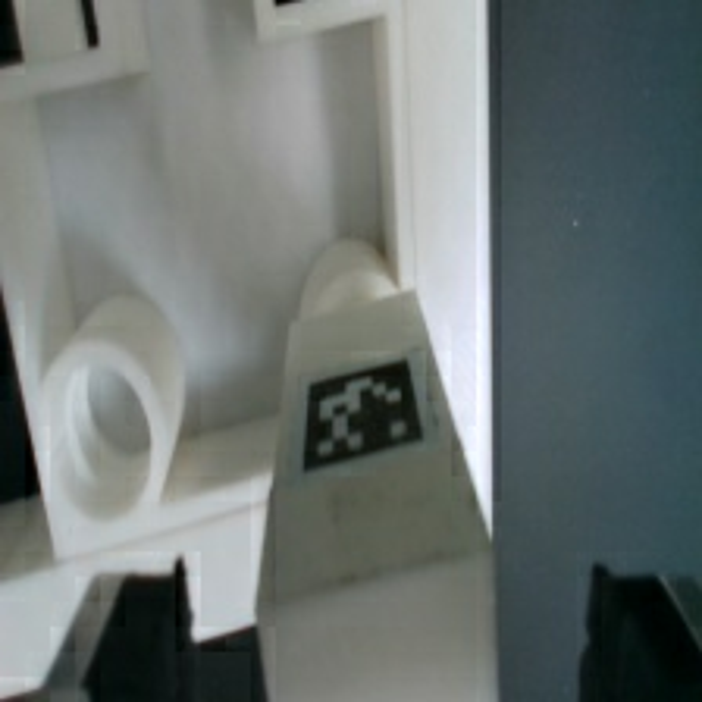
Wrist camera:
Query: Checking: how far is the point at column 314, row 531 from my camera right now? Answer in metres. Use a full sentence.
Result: The range from the camera to the point at column 314, row 531 is 0.078 m.
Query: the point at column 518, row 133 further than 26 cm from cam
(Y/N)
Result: N
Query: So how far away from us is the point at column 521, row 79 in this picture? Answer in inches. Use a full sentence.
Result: Along the camera's viewing axis, the point at column 521, row 79 is 6.5 in out.
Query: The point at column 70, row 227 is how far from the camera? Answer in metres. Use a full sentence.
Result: Along the camera's viewing axis, the point at column 70, row 227 is 0.154 m out.
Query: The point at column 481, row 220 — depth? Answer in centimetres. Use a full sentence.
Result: From the viewpoint of this photo, the point at column 481, row 220 is 13.8 cm away.
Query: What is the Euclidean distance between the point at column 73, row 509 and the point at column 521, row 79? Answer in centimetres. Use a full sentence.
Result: distance from the point at column 73, row 509 to the point at column 521, row 79 is roughly 15.6 cm
